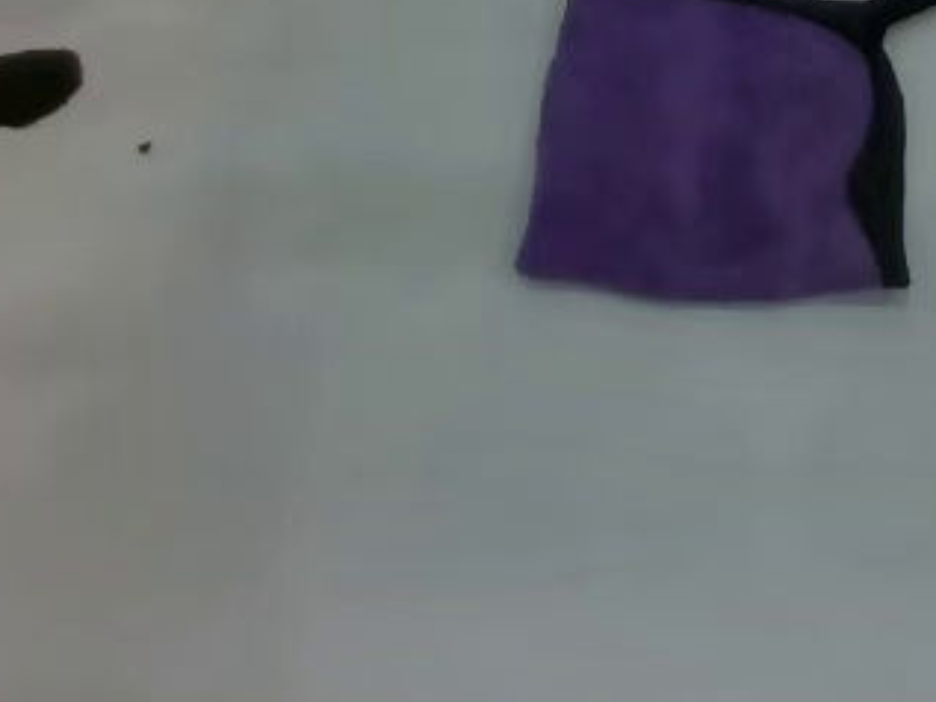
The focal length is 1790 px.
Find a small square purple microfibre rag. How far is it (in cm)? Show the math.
Location: (713, 134)
Edges: (538, 128), (904, 128)
Apparent span = 904 − 538 = 366 px
True span ≈ 11.6 cm
Distance from the camera = focal length × true span ÷ apparent span = 1790 × 11.6 ÷ 366 = 56.7 cm
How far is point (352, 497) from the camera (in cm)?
50.9
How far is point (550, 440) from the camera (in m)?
0.517
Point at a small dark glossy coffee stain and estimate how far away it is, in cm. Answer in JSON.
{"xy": [1, 92], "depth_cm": 58.0}
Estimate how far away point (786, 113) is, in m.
0.570
